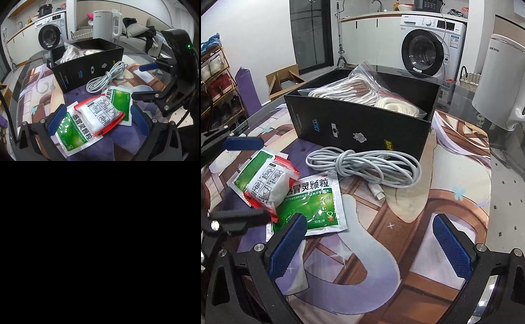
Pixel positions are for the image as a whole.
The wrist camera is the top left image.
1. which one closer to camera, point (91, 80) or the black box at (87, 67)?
The black box at (87, 67)
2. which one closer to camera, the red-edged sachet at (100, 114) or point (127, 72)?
The red-edged sachet at (100, 114)
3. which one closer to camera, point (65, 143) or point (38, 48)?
Point (65, 143)
